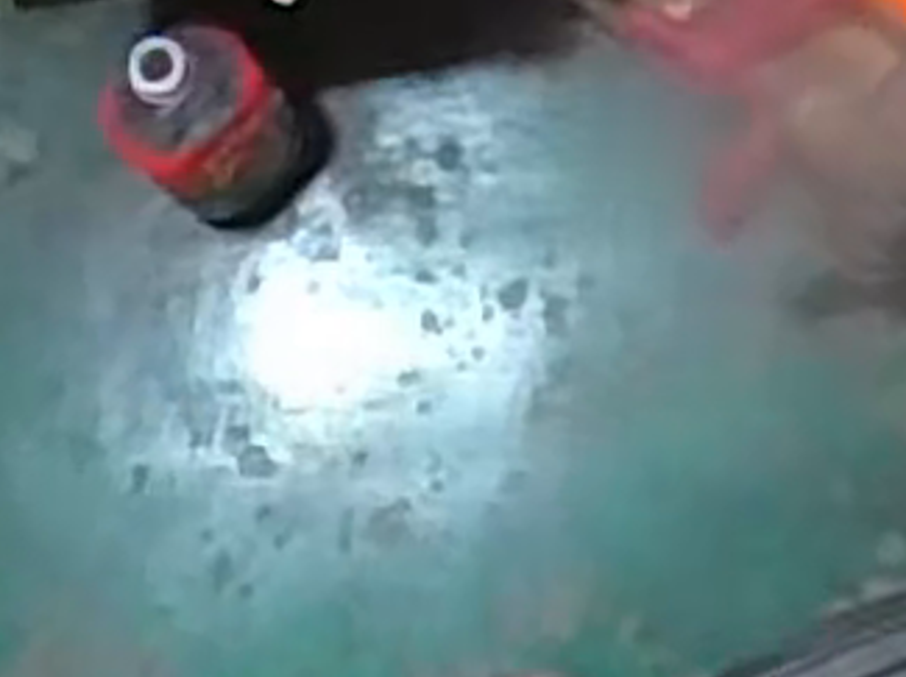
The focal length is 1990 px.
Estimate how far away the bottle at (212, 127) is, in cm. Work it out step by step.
Edges: (130, 45), (289, 204)
Physical size ≈ 13.3 cm
Size in pixels = √((289 - 130)² + (204 - 45)²) = 225 px
Distance from the camera = focal length · physical size / size in pixels = 1990 · 13.3 / 225 = 117.6 cm
